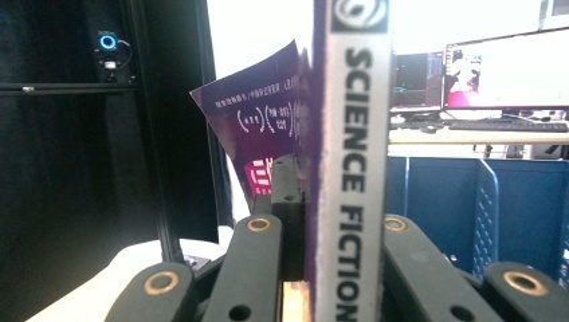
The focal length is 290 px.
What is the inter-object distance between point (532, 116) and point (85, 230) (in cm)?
223.2

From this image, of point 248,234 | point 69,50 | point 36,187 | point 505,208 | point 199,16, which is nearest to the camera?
point 248,234

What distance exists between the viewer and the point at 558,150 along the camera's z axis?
1472mm

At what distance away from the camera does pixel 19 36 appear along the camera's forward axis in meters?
1.072

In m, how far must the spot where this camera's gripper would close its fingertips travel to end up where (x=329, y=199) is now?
0.066

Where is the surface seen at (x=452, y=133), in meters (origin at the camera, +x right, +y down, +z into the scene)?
(0.825, -0.132, 1.417)

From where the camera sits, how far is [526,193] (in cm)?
33.6

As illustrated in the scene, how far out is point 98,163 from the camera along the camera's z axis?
4.551ft

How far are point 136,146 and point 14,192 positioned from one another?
0.560 metres

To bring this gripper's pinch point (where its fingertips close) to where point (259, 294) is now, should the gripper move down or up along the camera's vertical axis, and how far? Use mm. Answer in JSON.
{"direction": "down", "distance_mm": 17}

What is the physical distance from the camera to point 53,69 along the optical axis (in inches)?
46.49

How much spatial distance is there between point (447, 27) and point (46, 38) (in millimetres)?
3681

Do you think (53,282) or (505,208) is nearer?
(505,208)

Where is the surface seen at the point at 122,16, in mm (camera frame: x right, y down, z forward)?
(-783, -700, 1407)

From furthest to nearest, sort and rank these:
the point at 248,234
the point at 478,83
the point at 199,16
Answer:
the point at 478,83
the point at 199,16
the point at 248,234

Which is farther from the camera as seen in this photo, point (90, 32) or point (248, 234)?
point (90, 32)

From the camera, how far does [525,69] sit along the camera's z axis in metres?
1.401

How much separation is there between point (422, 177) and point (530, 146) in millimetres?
1622

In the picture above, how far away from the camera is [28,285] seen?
113.4 cm

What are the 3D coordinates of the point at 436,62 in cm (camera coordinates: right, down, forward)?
(84.7, -54.4, 160.6)

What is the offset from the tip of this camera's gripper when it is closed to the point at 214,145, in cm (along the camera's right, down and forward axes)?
(-38.0, -8.7, 144.0)

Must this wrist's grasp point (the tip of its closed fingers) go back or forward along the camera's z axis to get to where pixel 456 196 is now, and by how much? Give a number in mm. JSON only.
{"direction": "forward", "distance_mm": 256}

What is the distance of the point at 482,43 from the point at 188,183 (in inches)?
67.23

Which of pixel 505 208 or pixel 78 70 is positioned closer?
pixel 505 208

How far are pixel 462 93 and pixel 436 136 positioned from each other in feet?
1.246

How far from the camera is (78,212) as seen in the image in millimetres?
1304

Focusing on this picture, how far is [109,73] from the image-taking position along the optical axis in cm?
137.0
